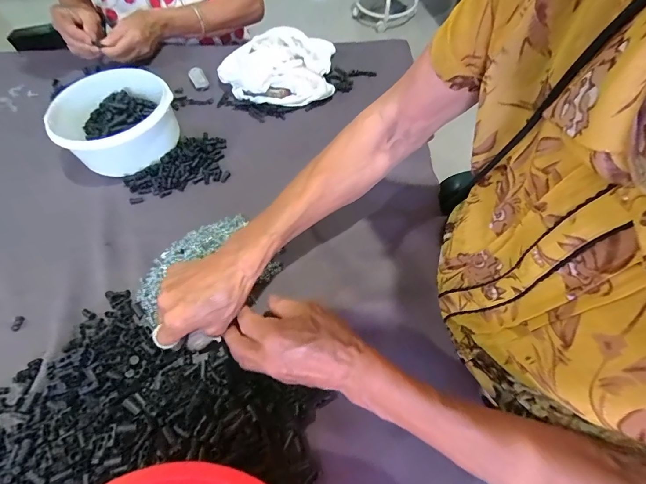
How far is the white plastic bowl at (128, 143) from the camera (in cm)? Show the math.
Endpoints: (44, 124), (178, 124)
Physical span ~ 19.5 cm
Apparent span = 178 - 44 = 134 px
Focal length ~ 340 px
Depth = focal length * physical span / apparent span = 340 * 19.5 / 134 = 49.5 cm
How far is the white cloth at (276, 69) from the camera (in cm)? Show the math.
Endpoints: (217, 68), (330, 67)
Physical span ~ 19.4 cm
Apparent span = sqrt((330 - 217)**2 + (68 - 67)**2) = 113 px
Depth = focal length * physical span / apparent span = 340 * 19.4 / 113 = 58.4 cm
